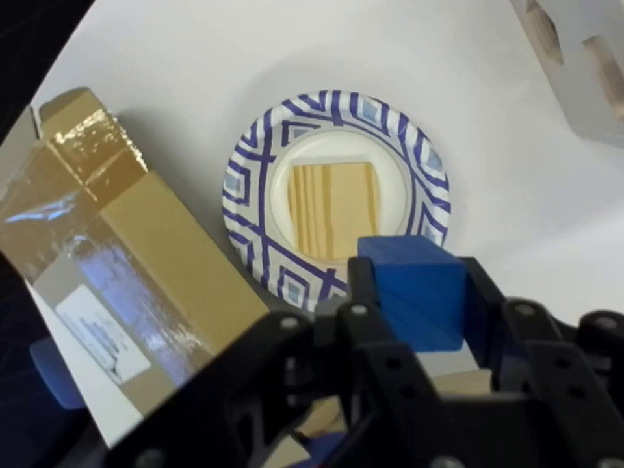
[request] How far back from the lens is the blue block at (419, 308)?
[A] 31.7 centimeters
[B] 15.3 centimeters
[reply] [B] 15.3 centimeters
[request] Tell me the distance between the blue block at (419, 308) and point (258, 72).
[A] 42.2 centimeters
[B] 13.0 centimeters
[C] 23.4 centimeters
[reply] [C] 23.4 centimeters
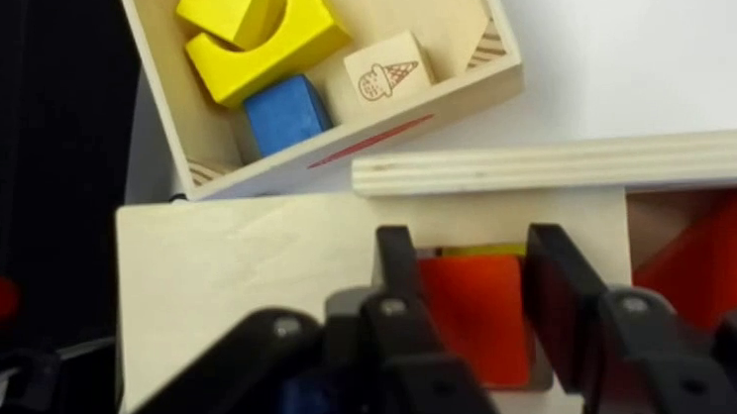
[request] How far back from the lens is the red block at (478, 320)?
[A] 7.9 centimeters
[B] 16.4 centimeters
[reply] [B] 16.4 centimeters
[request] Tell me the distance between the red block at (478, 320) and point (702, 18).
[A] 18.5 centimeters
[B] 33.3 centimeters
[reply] [A] 18.5 centimeters
